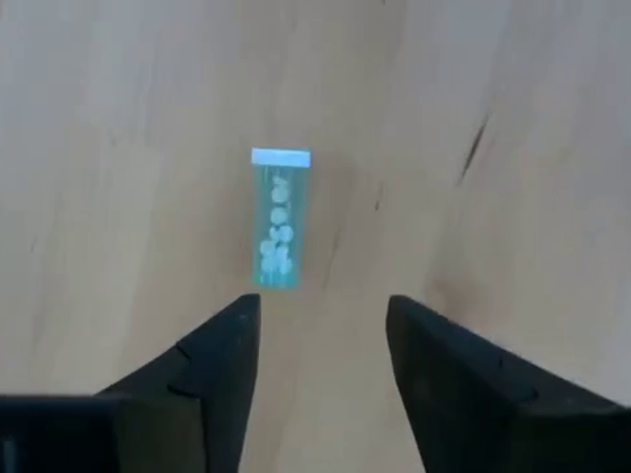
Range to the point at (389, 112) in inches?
The image puts the point at (389, 112) at a depth of 8.2 inches.
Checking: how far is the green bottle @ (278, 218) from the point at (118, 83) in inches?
The green bottle @ (278, 218) and the point at (118, 83) are 4.0 inches apart.
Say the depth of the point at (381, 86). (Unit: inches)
The distance from the camera to the point at (381, 86) is 8.2 inches.
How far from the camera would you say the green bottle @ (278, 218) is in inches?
The camera's distance to the green bottle @ (278, 218) comes out to 7.9 inches.
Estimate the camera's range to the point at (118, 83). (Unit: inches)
The range from the camera to the point at (118, 83) is 7.8 inches.
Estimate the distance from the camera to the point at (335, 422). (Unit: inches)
The z-distance from the camera to the point at (335, 422) is 9.0 inches.
